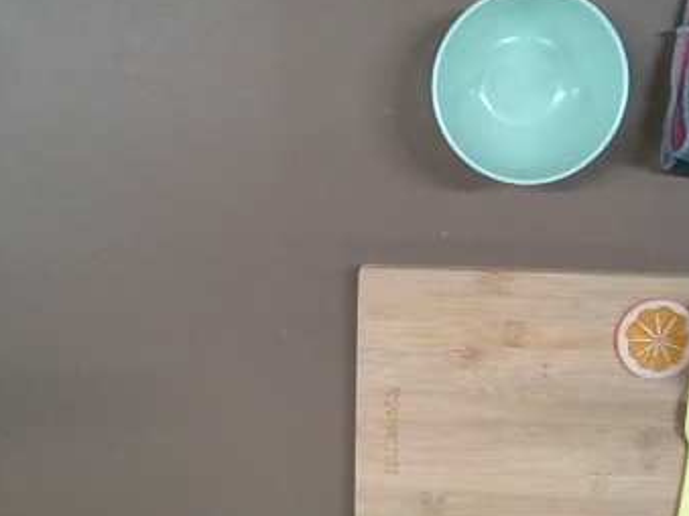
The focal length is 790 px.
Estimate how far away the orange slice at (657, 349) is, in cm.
57.0
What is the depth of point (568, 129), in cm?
51.1
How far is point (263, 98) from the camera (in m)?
0.542
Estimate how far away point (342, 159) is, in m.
0.549
